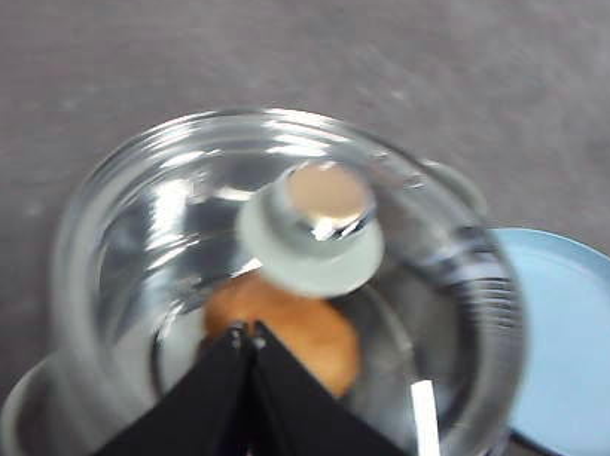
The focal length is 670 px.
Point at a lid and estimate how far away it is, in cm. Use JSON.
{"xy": [155, 232], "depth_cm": 40.6}
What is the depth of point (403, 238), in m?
0.410
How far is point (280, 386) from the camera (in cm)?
10.1
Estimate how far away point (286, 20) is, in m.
0.773
